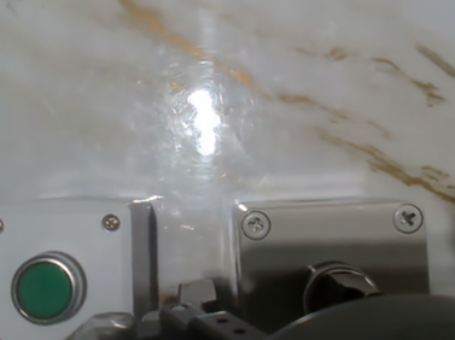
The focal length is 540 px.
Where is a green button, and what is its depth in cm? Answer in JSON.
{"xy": [42, 289], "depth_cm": 23.1}
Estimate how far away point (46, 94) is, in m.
0.319
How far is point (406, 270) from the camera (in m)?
0.217
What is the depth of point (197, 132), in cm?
31.1
